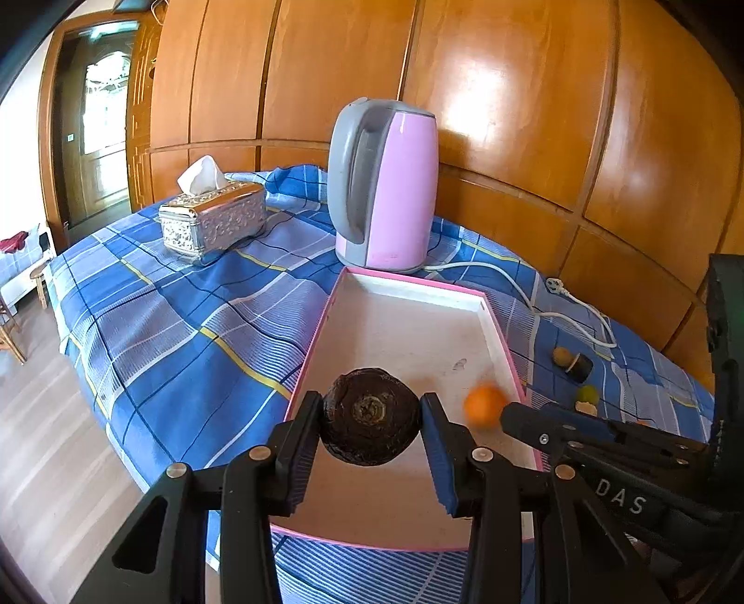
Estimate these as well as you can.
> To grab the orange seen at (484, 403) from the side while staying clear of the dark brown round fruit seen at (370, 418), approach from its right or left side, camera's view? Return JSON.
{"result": "right"}
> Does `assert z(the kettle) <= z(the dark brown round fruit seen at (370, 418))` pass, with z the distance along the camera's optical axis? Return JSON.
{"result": "no"}
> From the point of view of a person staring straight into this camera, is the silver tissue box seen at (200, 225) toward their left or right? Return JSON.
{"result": "right"}
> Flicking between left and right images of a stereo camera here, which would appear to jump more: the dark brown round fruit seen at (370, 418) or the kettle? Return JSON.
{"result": "the dark brown round fruit"}
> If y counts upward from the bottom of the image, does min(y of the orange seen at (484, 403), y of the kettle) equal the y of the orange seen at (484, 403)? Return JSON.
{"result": "yes"}
